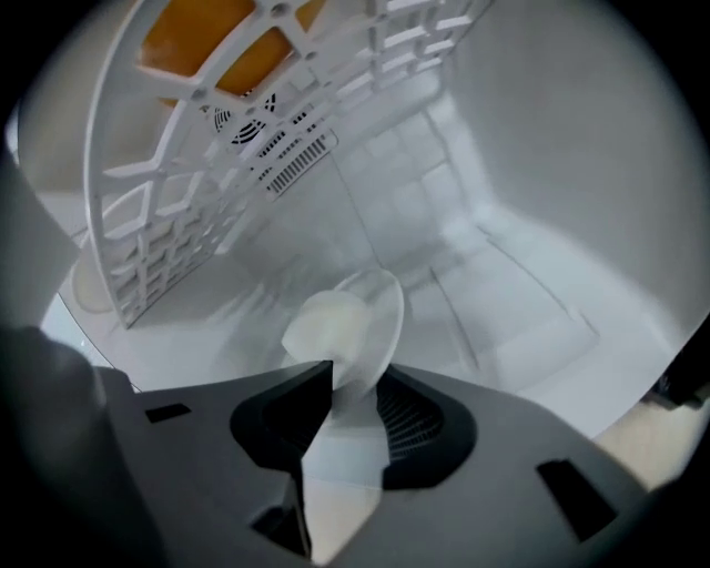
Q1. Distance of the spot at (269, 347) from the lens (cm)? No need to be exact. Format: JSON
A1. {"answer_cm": 22}

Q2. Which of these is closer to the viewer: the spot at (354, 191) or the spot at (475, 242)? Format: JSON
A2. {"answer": "spot at (475, 242)"}

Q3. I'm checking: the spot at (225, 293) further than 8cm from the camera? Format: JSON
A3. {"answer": true}

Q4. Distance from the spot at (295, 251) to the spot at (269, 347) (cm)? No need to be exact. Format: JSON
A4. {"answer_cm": 14}

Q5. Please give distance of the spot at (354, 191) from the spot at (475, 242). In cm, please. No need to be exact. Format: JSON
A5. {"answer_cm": 14}

